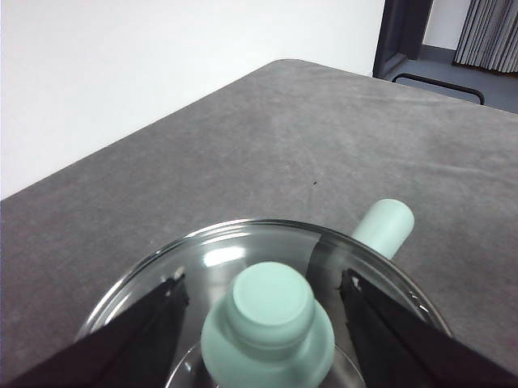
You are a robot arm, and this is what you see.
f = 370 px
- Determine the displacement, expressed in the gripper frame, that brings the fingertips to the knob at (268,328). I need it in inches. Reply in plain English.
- The fingertips need to go 0.0 in to the right, 0.3 in down and 0.5 in back.
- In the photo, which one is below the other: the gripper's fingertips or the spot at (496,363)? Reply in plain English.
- The spot at (496,363) appears below the gripper's fingertips in the photo.
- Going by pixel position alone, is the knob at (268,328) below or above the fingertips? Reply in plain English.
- In the image, the knob at (268,328) is below the fingertips.
